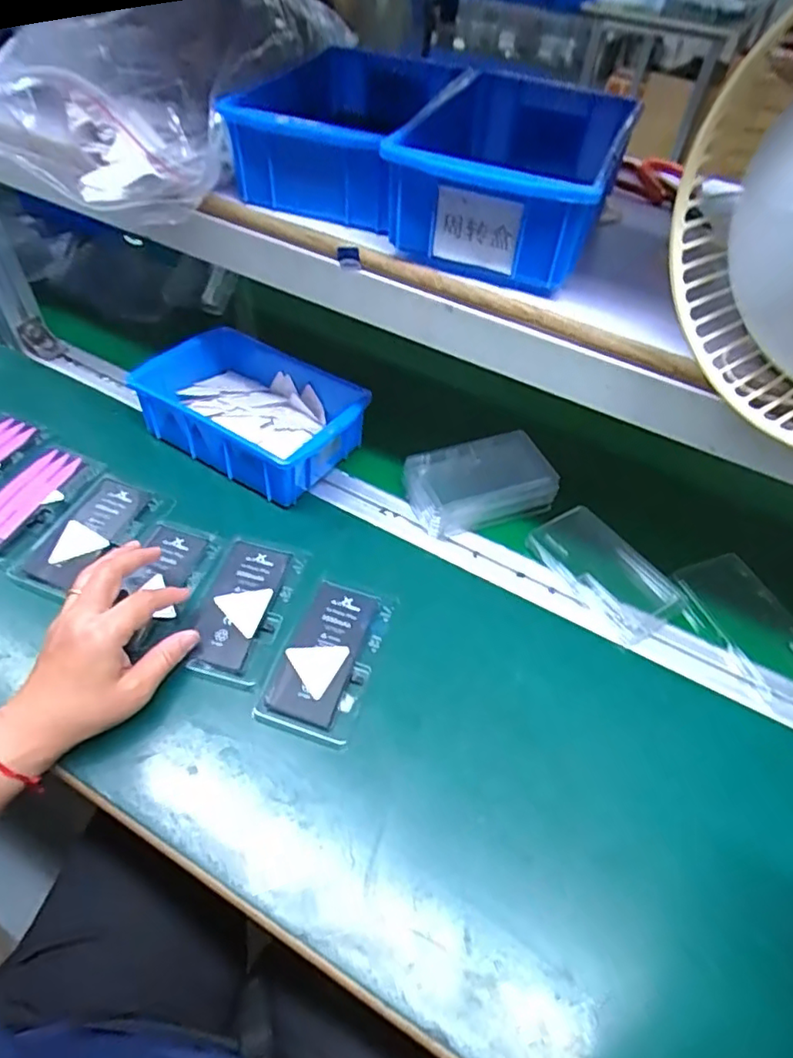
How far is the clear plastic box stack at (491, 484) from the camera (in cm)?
57.1
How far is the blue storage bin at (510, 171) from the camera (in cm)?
42.1
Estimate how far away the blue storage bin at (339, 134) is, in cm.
45.9
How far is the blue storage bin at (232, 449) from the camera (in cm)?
59.5
